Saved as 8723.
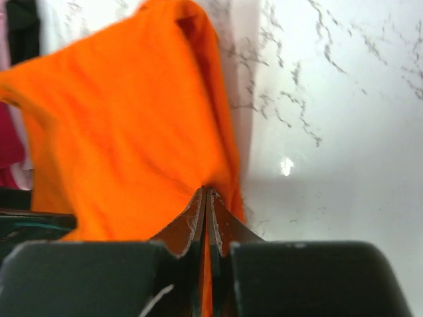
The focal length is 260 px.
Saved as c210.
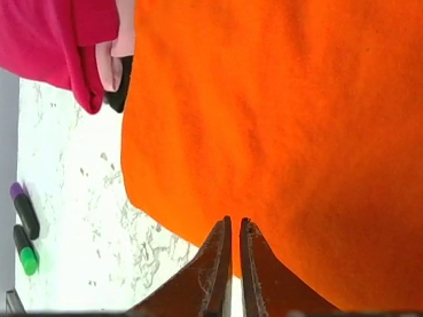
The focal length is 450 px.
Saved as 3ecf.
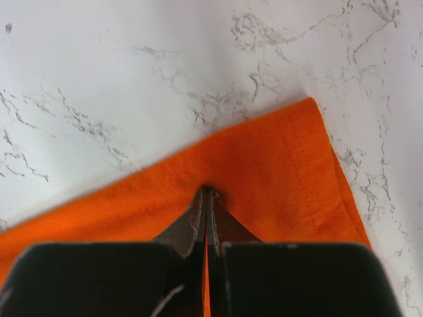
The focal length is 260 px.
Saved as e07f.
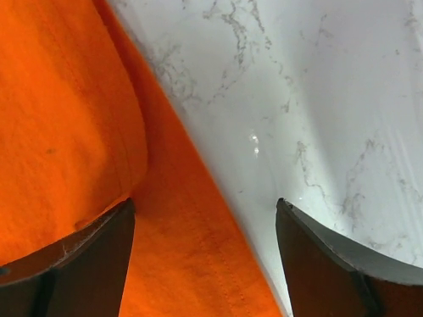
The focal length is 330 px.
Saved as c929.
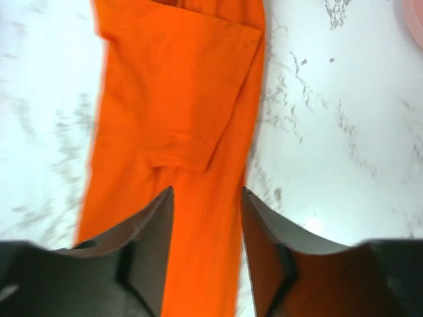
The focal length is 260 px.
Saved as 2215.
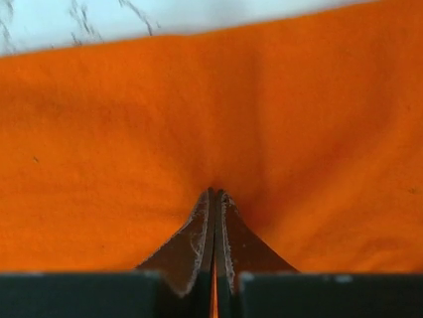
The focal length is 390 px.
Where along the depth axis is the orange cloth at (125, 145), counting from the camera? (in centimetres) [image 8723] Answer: 17.7
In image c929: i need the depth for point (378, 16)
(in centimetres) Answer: 25.7
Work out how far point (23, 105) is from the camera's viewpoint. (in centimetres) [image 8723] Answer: 22.0
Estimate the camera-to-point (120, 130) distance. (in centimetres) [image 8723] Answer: 17.8
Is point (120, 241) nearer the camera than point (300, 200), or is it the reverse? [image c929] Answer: point (120, 241)
